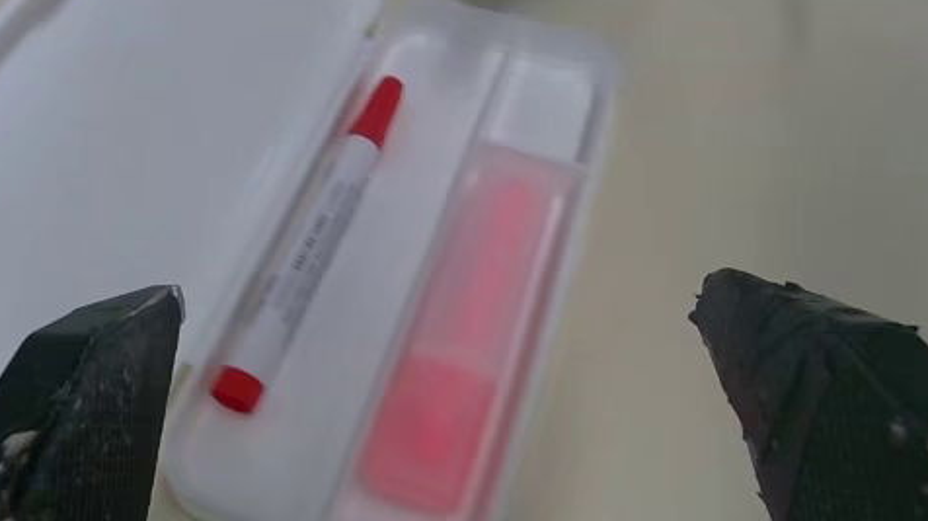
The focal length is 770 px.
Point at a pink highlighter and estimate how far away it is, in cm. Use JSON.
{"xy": [455, 367], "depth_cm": 20.1}
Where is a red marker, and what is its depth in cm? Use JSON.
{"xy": [252, 365], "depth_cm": 20.5}
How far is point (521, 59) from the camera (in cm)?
27.8
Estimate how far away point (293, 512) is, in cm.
19.2
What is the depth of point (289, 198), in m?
0.235
